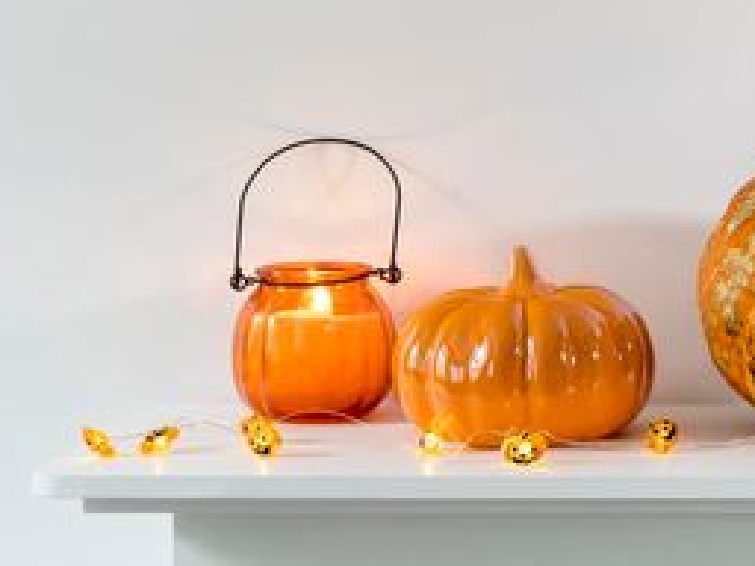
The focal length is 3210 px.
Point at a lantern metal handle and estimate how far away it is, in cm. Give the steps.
Location: (317, 142)
Edges: (234, 231), (402, 193)
Size in the image = sqrt((402 - 234)**2 + (231 - 193)**2) = 172 px
Real size ~ 9.9 cm
Distance from the camera = focal length * real size / size in the image = 3210 * 9.9 / 172 = 184.8 cm
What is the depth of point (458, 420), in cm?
174.9
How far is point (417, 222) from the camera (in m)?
1.891
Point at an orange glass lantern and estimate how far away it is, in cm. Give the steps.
Location: (314, 322)
Edges: (305, 420), (331, 137)
Size in the image = sqrt((331 - 305)**2 + (420 - 137)**2) = 284 px
Real size ~ 16.1 cm
Distance from the camera = focal length * real size / size in the image = 3210 * 16.1 / 284 = 182.0 cm
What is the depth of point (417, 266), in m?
1.892
